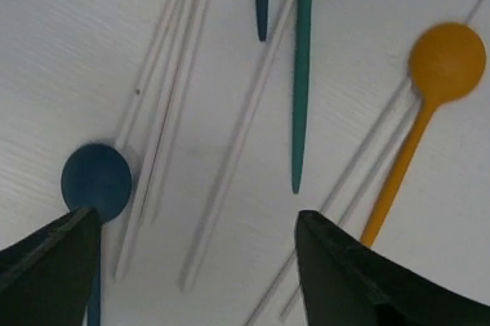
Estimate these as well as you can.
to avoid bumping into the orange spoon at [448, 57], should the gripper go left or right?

Left

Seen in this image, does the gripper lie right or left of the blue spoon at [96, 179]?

Right

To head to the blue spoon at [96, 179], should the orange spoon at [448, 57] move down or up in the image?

Down

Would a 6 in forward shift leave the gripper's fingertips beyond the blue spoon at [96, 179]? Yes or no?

Yes

